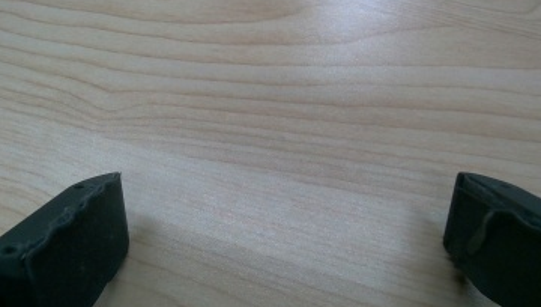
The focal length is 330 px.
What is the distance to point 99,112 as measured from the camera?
0.463 ft

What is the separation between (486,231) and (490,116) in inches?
3.29

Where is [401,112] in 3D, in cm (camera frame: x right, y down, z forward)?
(5.6, -1.8, 14.2)

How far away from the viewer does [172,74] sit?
0.149 m

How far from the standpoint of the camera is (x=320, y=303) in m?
0.112

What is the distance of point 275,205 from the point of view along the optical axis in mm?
125

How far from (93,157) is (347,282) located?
0.111 m

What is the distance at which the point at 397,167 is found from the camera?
132 millimetres

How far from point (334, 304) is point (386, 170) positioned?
5.5 cm

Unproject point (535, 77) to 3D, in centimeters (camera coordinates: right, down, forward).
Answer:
(11.7, -3.3, 14.9)

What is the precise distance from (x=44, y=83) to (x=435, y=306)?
18.5 centimetres

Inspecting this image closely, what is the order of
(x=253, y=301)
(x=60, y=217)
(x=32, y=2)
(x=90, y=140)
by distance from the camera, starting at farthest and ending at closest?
(x=32, y=2) → (x=90, y=140) → (x=253, y=301) → (x=60, y=217)

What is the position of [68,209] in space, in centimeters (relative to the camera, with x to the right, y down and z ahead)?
(-4.3, 1.2, 6.7)

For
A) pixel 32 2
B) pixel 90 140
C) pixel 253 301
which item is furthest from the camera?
pixel 32 2

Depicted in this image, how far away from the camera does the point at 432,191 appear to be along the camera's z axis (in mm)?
128

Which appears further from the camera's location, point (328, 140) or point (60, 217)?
point (328, 140)

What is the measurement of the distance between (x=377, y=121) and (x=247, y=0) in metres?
0.090

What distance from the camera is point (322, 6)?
0.166 metres

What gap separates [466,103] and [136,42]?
0.153 meters

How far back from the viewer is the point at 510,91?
0.146m

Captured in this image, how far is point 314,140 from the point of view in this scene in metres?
0.136

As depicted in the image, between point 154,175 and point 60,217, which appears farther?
point 154,175

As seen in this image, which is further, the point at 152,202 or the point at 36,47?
the point at 36,47
